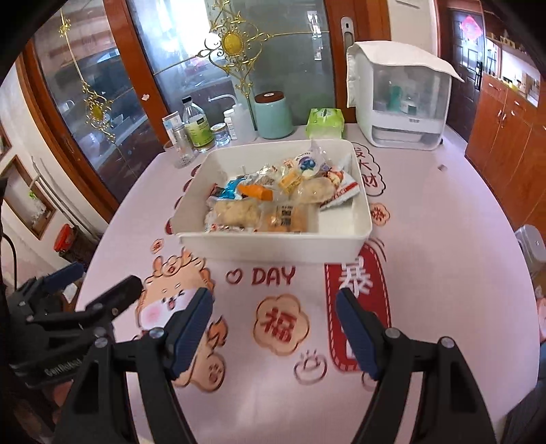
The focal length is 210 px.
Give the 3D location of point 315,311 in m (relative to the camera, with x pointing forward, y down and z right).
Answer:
(0.285, 0.111, 0.060)

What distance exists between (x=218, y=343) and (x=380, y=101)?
0.624 meters

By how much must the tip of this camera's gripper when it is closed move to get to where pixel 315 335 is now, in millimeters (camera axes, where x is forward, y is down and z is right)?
(135, 103, 57)

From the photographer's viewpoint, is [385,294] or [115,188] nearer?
[385,294]

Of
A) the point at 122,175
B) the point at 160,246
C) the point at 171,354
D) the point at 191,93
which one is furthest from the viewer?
the point at 122,175

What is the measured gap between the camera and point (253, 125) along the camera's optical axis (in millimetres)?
587

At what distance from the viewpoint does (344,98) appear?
547 mm

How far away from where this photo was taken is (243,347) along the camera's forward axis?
26.9cm

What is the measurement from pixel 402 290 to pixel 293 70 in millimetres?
663

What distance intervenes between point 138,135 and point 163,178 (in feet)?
1.601

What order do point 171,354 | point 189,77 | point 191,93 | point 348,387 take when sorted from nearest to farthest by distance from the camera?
point 171,354 < point 348,387 < point 189,77 < point 191,93

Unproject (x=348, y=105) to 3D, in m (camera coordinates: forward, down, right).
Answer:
(0.512, -0.392, 0.226)

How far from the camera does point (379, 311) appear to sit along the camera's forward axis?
0.263 meters

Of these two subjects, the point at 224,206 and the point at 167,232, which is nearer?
the point at 224,206

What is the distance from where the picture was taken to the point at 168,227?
17.51 inches

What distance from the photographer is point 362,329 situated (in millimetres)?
79

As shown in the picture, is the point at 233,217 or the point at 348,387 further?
the point at 233,217

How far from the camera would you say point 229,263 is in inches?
14.13

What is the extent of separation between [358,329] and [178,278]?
0.353m

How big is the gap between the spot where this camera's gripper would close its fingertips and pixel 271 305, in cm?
18.6

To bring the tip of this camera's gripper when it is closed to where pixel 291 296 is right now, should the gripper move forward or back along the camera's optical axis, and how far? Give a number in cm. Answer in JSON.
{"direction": "forward", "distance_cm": 17.7}

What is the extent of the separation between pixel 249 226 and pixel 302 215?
0.323 feet

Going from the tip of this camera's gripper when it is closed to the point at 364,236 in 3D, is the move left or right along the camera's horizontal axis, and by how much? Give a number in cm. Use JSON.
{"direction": "right", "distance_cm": 11.3}

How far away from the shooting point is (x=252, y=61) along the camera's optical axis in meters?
0.478

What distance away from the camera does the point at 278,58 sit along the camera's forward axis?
473mm

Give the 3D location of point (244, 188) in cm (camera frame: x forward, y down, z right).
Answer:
(34.2, -7.9, -4.9)

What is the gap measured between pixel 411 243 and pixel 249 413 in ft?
1.236
